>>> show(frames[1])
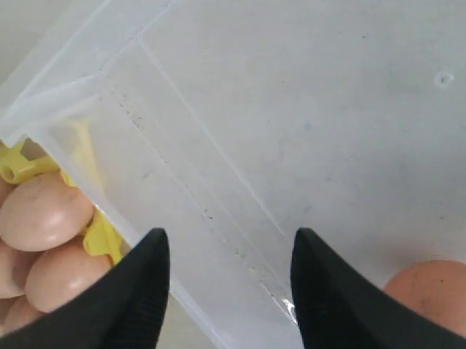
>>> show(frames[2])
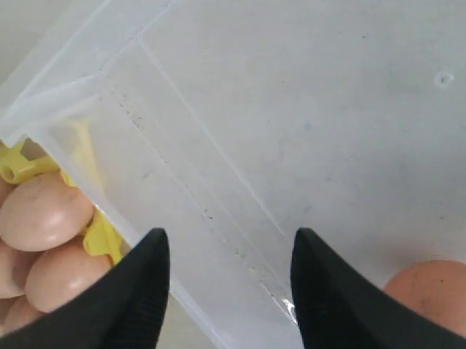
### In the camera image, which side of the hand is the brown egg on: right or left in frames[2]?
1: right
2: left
2

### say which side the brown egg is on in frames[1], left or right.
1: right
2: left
2

